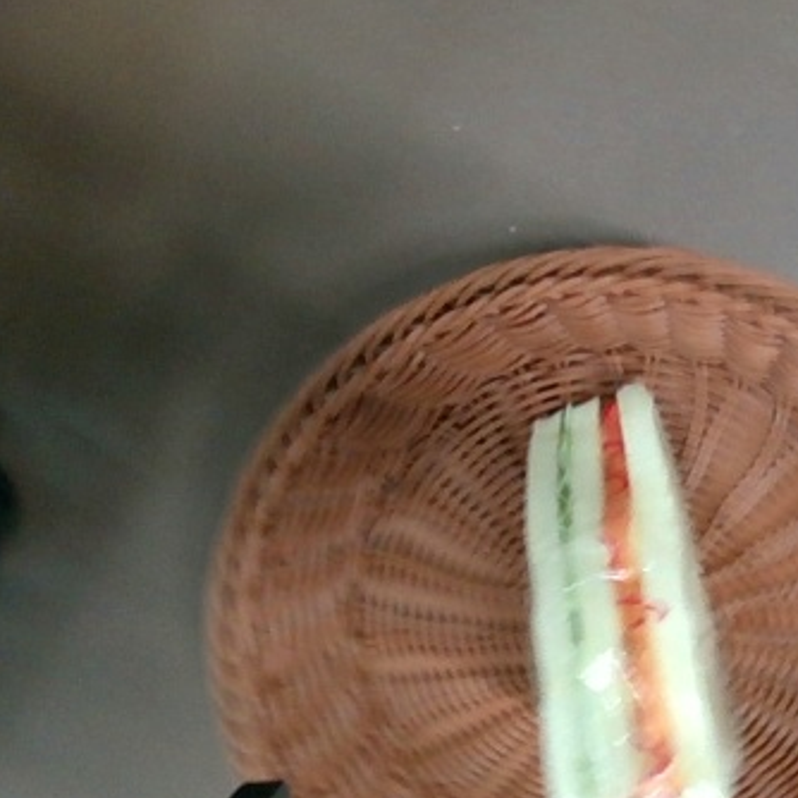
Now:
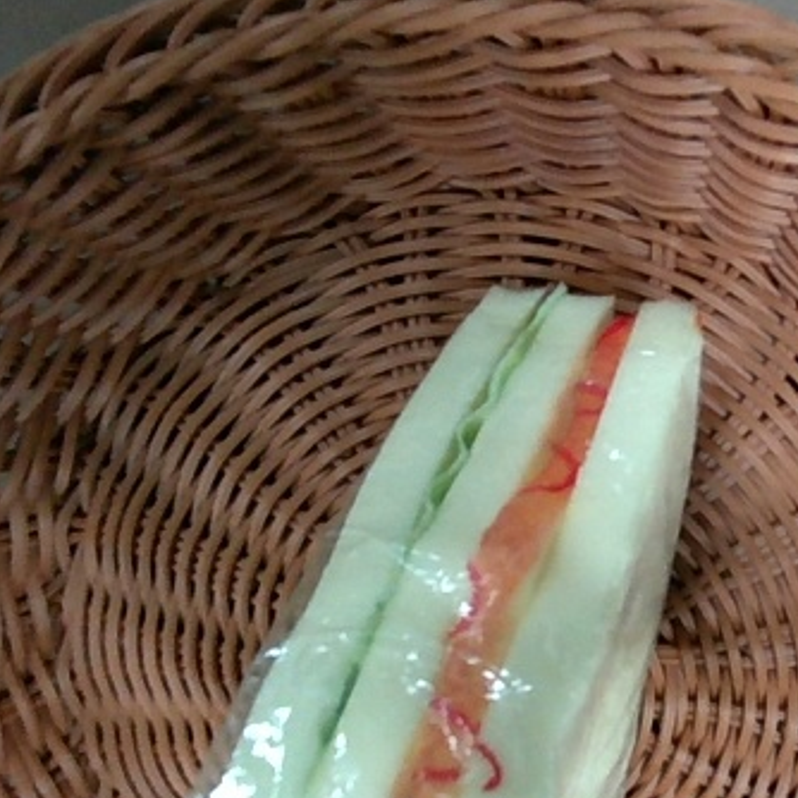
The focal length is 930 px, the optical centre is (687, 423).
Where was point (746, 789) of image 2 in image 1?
[786, 655]
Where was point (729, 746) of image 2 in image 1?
[766, 634]
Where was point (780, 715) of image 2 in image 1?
[786, 605]
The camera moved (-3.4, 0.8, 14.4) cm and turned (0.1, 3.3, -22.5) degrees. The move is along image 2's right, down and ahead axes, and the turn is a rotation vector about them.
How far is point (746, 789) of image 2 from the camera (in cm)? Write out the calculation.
Match in image 1: (786, 655)
Lens distortion: small
With the camera's turn undone = (786, 655) rotated by (-0.1, -3.3, 22.5) degrees = (637, 666)
Shift in y = 666 - 789 = -123 px
Pixels from centre = 666 - 423 = 243 px
Depth = (focal length · move down - pixels from centre · move ahead) / shift = (930 · 0.8 - 243 · 14.4) / (-123) = (744 - 3499.2) / (-123) = -2755.2 / (-123) = 22.4 cm
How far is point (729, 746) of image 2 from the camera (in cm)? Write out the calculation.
Match in image 1: (766, 634)
Lens distortion: small
With the camera's turn undone = (766, 634) rotated by (-0.1, -3.3, 22.5) degrees = (627, 639)
Shift in y = 639 - 746 = -107 px
Pixels from centre = 639 - 423 = 216 px
Depth = (focal length · move down - pixels from centre · move ahead) / shift = (930 · 0.8 - 216 · 14.4) / (-107) = (744 - 3110.4) / (-107) = -2366.4 / (-107) = 22.1 cm
